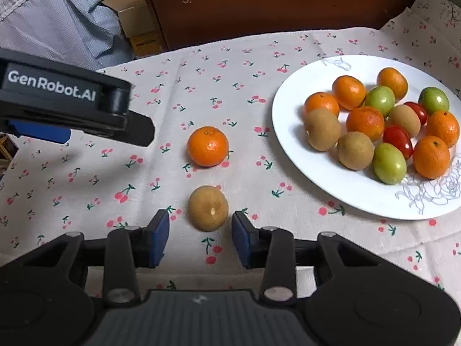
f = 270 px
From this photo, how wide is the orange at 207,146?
0.03 m
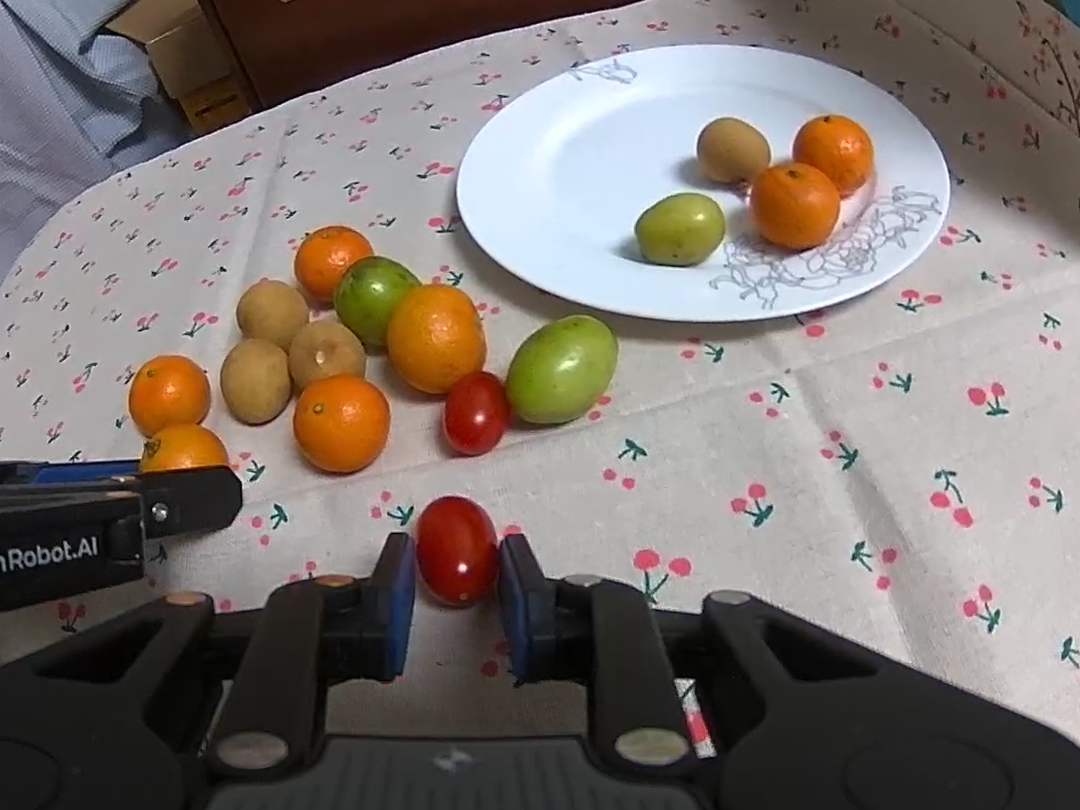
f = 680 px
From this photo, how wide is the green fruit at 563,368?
0.04 m
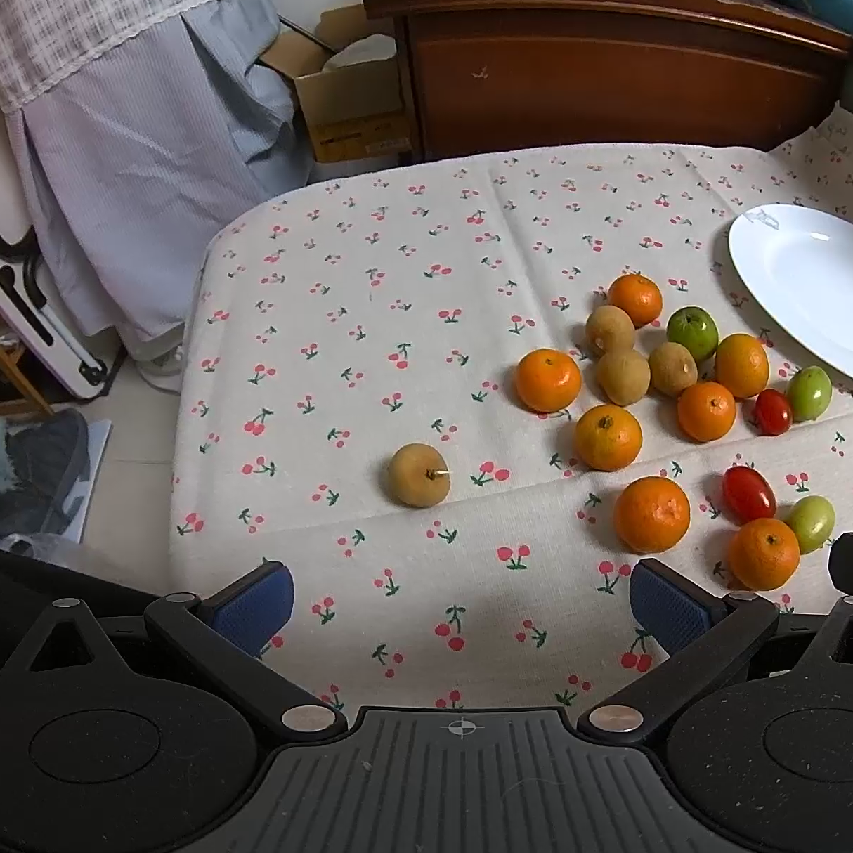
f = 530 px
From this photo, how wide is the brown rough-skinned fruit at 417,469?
0.03 m
